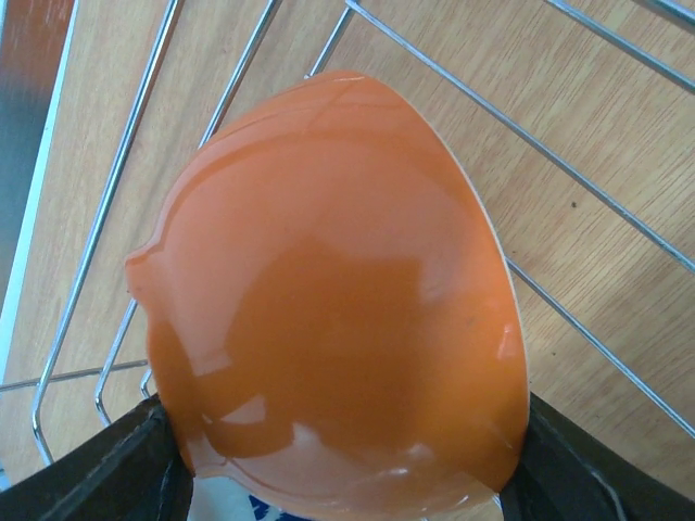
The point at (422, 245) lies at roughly 70 millimetres from the camera.
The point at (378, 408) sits 71 millimetres from the camera.
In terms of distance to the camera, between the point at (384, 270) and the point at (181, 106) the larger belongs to the point at (181, 106).
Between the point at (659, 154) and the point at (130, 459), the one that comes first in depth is the point at (130, 459).
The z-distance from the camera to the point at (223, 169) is 77 millimetres.
